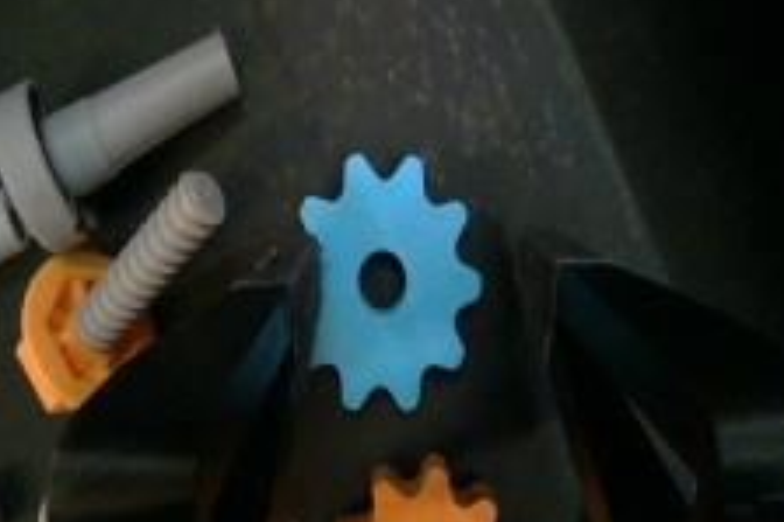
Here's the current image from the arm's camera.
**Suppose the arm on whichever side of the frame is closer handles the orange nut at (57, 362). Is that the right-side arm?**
no

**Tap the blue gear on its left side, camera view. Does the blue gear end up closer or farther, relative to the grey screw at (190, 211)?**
farther

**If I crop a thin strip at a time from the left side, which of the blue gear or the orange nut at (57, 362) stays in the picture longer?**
the blue gear

